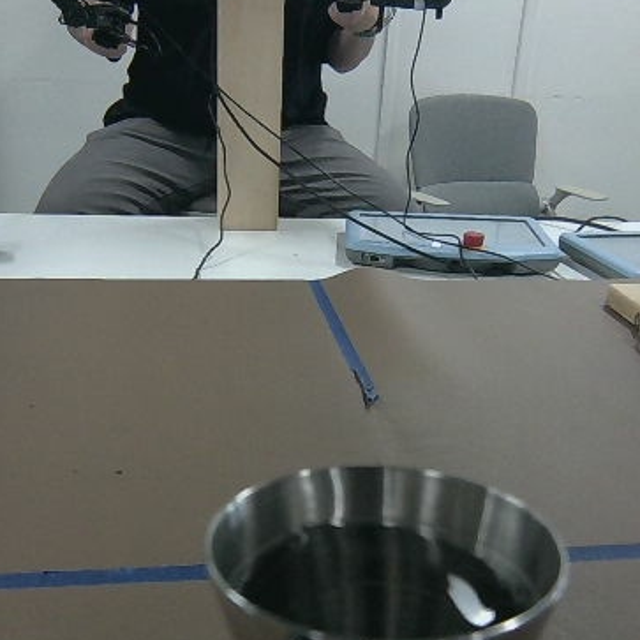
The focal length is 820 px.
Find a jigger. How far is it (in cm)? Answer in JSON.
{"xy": [386, 595], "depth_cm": 19.8}
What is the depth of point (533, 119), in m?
2.466
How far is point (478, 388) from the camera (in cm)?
51.9
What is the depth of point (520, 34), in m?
2.506
